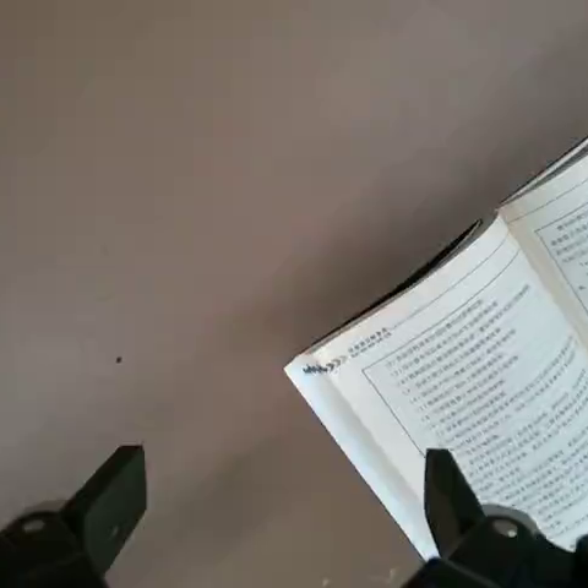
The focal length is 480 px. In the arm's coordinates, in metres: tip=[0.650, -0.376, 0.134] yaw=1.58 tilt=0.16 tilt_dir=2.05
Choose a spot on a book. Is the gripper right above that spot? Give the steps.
Book: pixel (538, 354)
Going straight down, the gripper lands at: (272, 371)
Offset right in the image ≈ 0.151 m
Offset up in the image ≈ 0.012 m
Image right, in the arm's axes = (cos(yaw), sin(yaw)) = (cos(1.58), sin(1.58)) = (-0.009, 1.000)
Image up, in the arm's axes = (-sin(yaw), cos(yaw)) = (-1.000, -0.009)
Move = offset right × image right + offset up × image up = 0.151 × (-0.009, 1.000) + 0.012 × (-1.000, -0.009) = (-0.013, 0.151) m
Goal = tip + move = (0.650, -0.376) + (-0.013, 0.151) = (0.637, -0.225) m
Distance to move = √((-0.013)² + 0.151²) = 0.152 m
Lined up (within 0.02 m)? 0.152 ≥ 0.02, so no
